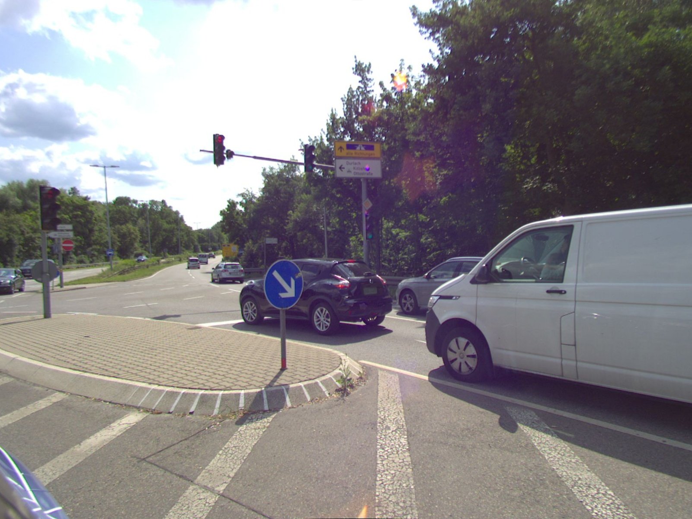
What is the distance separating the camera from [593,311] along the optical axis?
13.0 ft

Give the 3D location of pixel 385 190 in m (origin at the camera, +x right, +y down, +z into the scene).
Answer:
(2.22, -3.78, 24.17)

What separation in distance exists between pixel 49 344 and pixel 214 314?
5.68 metres

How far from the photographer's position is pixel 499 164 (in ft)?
65.0

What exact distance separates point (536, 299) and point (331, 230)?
27452 mm

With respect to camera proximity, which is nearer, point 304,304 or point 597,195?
point 304,304

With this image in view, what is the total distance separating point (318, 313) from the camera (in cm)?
872

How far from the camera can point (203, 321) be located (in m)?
11.7

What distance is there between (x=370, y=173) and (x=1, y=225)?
64.5 metres

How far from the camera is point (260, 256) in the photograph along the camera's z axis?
4144cm

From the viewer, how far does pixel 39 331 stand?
956cm

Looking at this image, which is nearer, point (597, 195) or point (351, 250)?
point (597, 195)

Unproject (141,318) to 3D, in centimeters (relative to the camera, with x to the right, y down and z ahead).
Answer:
(-592, 166, 1274)

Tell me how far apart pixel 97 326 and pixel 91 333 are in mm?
1353

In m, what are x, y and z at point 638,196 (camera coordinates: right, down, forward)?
(9.81, -2.07, 14.16)

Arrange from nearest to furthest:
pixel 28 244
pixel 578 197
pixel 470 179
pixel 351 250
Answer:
pixel 578 197, pixel 470 179, pixel 351 250, pixel 28 244

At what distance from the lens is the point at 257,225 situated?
40.2 meters

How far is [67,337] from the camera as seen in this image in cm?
857

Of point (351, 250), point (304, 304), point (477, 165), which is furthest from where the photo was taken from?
point (351, 250)

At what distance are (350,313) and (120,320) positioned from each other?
6.81 meters

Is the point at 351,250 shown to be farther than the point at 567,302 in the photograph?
Yes

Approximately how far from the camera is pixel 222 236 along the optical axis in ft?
195

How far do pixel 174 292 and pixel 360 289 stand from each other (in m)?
18.4
